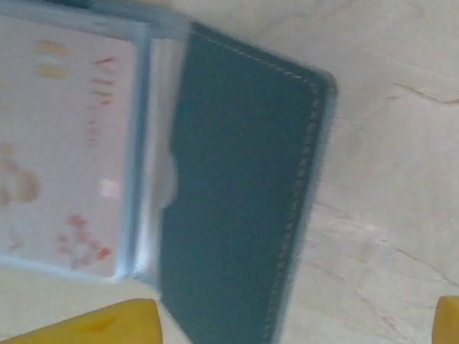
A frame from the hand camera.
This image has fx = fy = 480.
[request] Would taping a card over the left half of the image leave the white VIP credit card @ (43, 92) mostly uncovered? Answer in JSON.
[reply] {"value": "no"}
[request] In the camera's view, which way, left or right, should the white VIP credit card @ (43, 92) be pushed to move it away from the gripper? Answer in JSON.
[reply] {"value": "left"}
[request] Pulling the teal bifold card holder @ (105, 139) to centre it in the picture: is the leading edge its left or right side? Answer in JSON.
[reply] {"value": "right"}
